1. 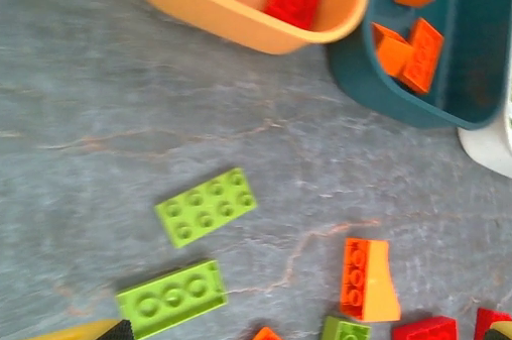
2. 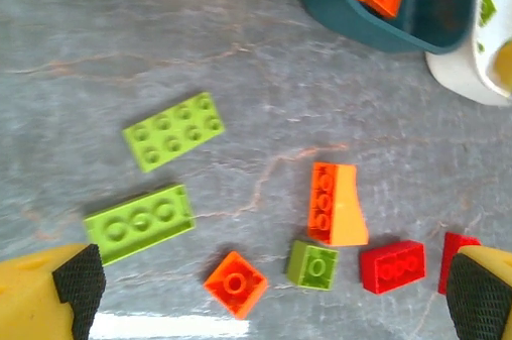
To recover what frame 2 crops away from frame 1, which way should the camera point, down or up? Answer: Up
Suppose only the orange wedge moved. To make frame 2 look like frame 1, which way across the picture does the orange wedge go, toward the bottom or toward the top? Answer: Toward the bottom
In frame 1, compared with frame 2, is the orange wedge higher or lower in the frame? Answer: Lower
